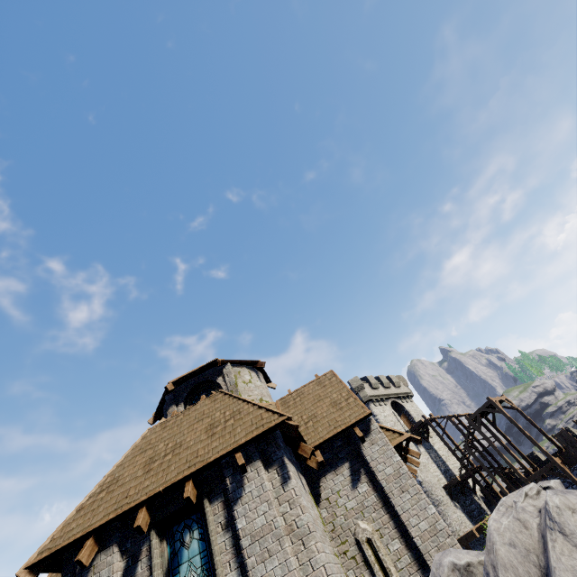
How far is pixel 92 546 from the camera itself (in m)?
6.82

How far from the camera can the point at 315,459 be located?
31.1 ft

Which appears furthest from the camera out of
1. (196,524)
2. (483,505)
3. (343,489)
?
(483,505)

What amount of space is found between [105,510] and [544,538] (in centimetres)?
933

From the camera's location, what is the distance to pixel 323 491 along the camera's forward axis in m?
9.33

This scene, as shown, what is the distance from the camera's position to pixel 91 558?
667cm

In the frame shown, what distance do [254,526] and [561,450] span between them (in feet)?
108

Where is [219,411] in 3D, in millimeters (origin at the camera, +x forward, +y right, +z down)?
(9680, -2314, 4129)

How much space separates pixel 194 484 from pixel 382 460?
584 centimetres

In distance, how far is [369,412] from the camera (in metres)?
10.1

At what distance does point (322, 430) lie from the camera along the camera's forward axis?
10.4m

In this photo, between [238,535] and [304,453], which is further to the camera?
[304,453]

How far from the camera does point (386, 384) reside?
38.8m

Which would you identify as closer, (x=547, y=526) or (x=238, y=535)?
(x=547, y=526)

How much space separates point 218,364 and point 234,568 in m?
8.15

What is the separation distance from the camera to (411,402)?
3984 cm

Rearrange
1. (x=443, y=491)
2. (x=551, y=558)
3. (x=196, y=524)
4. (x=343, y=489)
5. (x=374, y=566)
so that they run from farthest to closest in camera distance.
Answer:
1. (x=443, y=491)
2. (x=343, y=489)
3. (x=374, y=566)
4. (x=196, y=524)
5. (x=551, y=558)

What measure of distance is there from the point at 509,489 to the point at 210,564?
32.5m

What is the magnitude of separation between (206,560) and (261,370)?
962 centimetres

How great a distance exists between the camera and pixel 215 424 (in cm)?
899

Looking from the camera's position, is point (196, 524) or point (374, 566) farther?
point (374, 566)

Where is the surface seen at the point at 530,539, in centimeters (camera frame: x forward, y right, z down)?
(442, 371, 385)

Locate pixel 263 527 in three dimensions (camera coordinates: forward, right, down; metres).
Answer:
(6.46, -0.56, 5.36)
